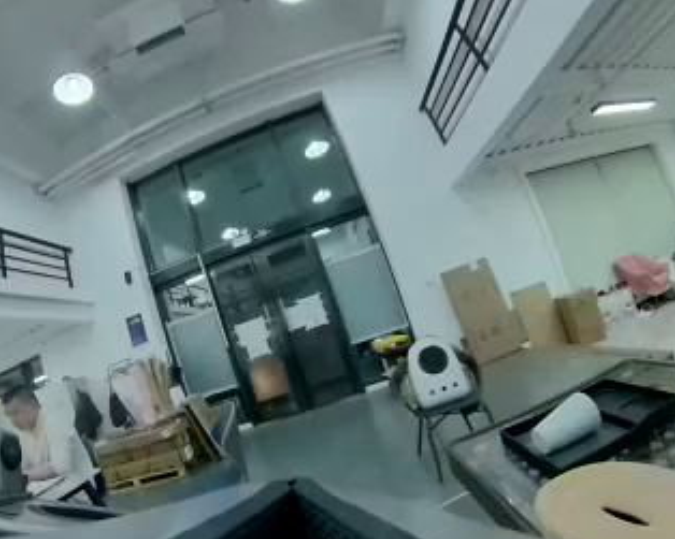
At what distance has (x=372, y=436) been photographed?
105.26 inches

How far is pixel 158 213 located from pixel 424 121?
14.416 feet

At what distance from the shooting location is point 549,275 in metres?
4.31

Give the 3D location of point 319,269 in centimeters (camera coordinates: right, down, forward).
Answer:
(-25.6, -0.4, 466.1)

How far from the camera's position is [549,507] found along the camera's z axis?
0.29 m

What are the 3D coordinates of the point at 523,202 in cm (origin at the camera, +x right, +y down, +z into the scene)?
(268.6, -100.9, 453.6)

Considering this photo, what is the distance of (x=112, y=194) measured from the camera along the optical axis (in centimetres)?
469.0

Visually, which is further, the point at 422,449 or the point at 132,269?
the point at 132,269

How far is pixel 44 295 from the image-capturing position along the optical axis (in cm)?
353.4

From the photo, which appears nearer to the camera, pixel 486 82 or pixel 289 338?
pixel 486 82

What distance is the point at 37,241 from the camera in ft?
12.13

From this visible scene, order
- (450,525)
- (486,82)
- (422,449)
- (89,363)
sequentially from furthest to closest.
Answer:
(89,363) > (486,82) > (422,449) > (450,525)

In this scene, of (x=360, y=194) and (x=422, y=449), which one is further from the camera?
(x=360, y=194)

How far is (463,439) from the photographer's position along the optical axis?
71.2cm

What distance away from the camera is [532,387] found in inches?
102.01

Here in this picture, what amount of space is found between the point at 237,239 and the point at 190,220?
0.90 m

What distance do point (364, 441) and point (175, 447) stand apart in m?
1.98

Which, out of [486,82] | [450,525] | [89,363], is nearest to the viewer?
[450,525]

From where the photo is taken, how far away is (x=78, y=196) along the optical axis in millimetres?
4685

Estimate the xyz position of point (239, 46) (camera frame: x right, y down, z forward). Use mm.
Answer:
(-1318, -3330, 4292)

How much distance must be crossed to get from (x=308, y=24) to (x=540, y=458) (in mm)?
5426

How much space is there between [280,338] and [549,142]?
5.05 m

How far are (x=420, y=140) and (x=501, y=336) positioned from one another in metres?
2.92
